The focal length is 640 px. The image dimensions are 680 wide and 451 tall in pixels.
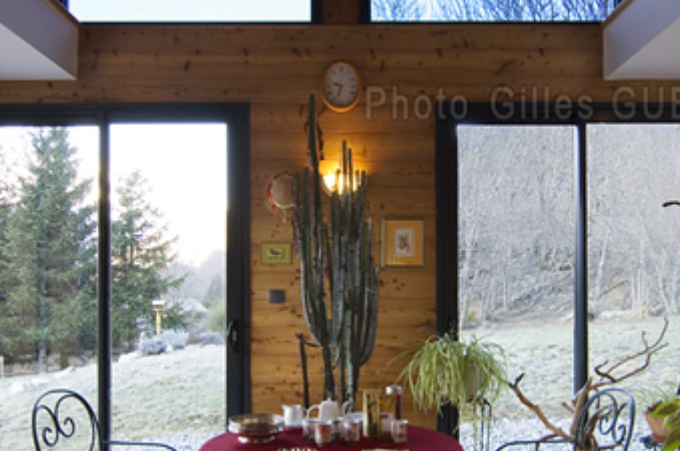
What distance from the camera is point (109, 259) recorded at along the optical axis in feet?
12.8

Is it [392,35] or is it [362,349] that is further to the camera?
[392,35]

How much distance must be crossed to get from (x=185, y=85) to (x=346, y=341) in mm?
2026

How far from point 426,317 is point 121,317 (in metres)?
1.84

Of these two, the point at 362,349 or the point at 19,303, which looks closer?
the point at 362,349

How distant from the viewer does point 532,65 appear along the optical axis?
12.8 feet

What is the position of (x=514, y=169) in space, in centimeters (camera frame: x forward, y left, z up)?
(392, -107, 33)

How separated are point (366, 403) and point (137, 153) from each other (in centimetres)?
226

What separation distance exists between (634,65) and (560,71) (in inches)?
16.3

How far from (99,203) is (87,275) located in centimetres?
44

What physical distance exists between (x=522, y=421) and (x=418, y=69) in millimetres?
2235

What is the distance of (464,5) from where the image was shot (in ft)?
13.2

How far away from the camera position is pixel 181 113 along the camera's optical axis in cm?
394

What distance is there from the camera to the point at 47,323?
3908mm

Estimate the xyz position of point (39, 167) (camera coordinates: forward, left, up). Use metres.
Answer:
(3.99, 1.81, 0.34)

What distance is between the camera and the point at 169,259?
12.8 ft

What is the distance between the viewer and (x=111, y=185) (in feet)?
13.0

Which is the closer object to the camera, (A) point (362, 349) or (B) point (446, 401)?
(A) point (362, 349)

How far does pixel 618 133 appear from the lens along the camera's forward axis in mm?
3930

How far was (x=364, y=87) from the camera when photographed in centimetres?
389

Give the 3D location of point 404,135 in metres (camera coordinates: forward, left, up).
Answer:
(3.86, -0.39, 0.52)
